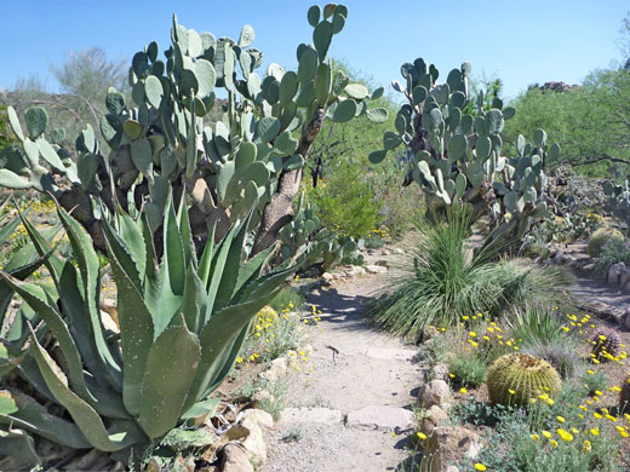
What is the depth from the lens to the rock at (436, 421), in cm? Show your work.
Edge pixels: (420, 429), (446, 411)
Actual size parallel to the image plane ≈ 18.1 cm
Size in pixels = √((446 − 420)² + (429 − 411)²) = 32 px
Focal length ≈ 510 px
Distance from the camera = focal length × actual size / size in pixels = 510 × 18.1 / 32 = 288.5 cm
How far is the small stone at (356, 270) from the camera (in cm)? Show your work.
Edge pixels: (345, 273), (364, 268)
Actual size parallel to the image plane ≈ 30.8 cm
Size in pixels = √((364 − 345)² + (273 − 268)²) = 20 px
Distance from the camera = focal length × actual size / size in pixels = 510 × 30.8 / 20 = 785.4 cm
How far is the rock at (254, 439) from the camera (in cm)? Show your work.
Edge pixels: (248, 418), (258, 466)
Actual size parallel to the image plane ≈ 26.0 cm
Size in pixels = √((258 − 248)² + (466 − 418)²) = 49 px
Distance from the camera = focal length × actual size / size in pixels = 510 × 26.0 / 49 = 270.6 cm
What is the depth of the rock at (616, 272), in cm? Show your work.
Edge pixels: (620, 262), (611, 284)
Actual size parallel to the image plane ≈ 34.3 cm
Size in pixels = √((620 − 611)² + (284 − 262)²) = 24 px
Distance from the camera = focal length × actual size / size in pixels = 510 × 34.3 / 24 = 728.9 cm
